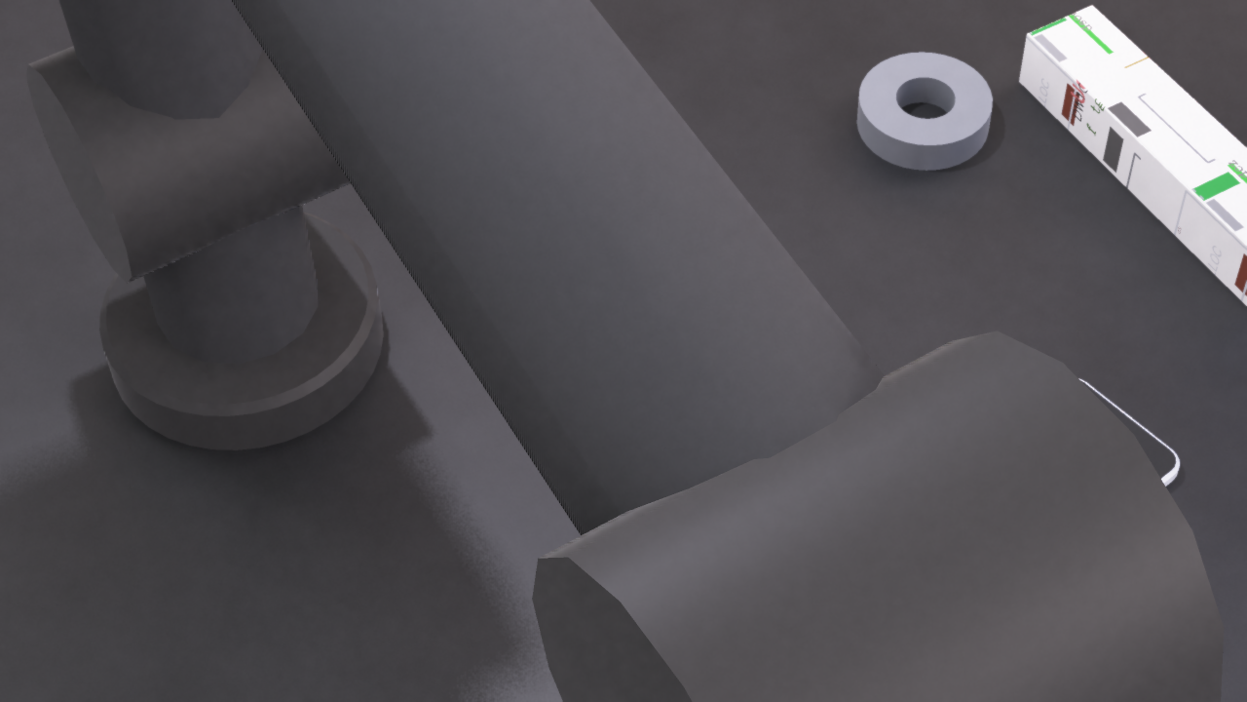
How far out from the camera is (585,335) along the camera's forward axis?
0.495m

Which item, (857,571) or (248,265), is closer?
(857,571)

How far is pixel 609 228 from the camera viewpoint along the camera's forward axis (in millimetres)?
504

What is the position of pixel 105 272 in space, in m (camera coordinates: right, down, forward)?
(-0.270, -0.041, 1.131)

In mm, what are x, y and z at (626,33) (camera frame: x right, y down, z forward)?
(2, -181, 1238)

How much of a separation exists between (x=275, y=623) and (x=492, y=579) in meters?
0.101

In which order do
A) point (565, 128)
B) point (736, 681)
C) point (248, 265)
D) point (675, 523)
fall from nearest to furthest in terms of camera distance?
point (736, 681) < point (675, 523) < point (565, 128) < point (248, 265)

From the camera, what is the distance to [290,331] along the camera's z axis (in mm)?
1048

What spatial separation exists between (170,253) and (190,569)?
15.7 centimetres

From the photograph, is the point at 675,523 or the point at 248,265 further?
the point at 248,265

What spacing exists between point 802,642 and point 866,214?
73.5 centimetres

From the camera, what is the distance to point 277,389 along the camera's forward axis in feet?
3.395

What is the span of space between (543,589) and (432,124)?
0.403 ft

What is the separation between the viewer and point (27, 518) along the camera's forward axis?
3.390 feet

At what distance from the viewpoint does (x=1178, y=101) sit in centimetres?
114.2

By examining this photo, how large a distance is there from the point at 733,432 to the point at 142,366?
2.059ft

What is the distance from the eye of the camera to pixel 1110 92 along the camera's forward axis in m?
1.148

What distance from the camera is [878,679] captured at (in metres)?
0.430

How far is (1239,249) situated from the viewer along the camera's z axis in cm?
108.5

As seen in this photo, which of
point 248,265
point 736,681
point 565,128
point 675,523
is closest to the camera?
point 736,681

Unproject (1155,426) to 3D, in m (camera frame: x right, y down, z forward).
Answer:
(0.258, 0.037, 1.054)

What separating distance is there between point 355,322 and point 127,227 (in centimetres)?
16.2
